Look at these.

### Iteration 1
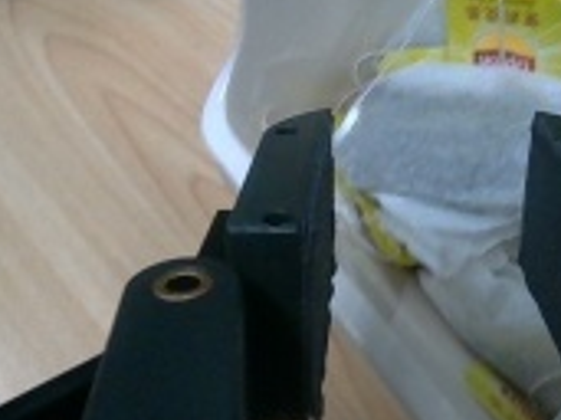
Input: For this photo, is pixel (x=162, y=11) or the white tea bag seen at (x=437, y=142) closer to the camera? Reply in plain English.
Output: The white tea bag seen at (x=437, y=142), I think.
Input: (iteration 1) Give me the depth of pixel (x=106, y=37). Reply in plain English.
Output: Roughly 261 mm.
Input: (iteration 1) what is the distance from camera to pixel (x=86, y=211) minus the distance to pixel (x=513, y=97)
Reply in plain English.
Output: Roughly 73 mm farther from the camera.

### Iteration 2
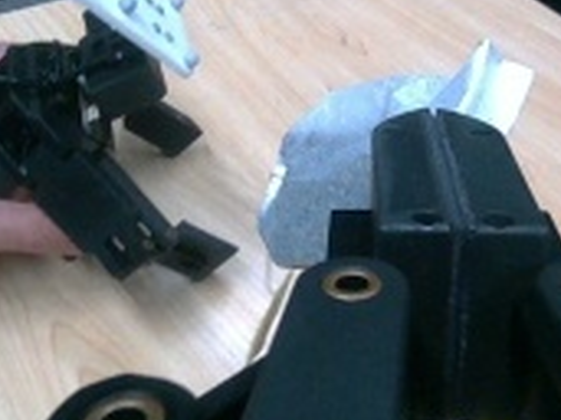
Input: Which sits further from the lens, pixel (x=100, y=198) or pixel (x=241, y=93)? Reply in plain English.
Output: It's pixel (x=241, y=93).
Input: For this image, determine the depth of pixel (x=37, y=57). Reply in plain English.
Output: It's about 315 mm away.

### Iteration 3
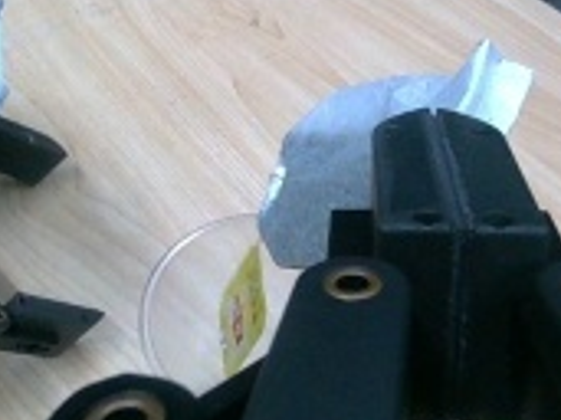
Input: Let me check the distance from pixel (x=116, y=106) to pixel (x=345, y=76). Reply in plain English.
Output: The distance is about 134 mm.
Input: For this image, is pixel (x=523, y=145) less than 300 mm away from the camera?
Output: No
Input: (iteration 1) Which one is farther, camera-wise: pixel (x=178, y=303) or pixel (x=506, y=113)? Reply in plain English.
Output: My answer is pixel (x=506, y=113).
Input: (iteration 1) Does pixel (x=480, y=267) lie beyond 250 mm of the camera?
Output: No
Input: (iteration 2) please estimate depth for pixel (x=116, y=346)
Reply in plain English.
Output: Looks like 341 mm.
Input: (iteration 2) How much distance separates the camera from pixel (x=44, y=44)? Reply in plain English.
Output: Depth: 323 mm.
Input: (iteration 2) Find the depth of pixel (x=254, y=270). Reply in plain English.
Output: 376 mm from the camera.
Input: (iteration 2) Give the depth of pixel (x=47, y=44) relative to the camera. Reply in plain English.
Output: It's 323 mm away.
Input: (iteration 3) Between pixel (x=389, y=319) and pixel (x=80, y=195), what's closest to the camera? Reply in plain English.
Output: That's pixel (x=389, y=319).
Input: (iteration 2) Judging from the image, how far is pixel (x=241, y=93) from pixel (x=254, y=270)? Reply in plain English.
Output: I'd say 146 mm.
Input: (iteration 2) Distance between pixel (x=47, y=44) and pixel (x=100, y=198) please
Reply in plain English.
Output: approx 78 mm
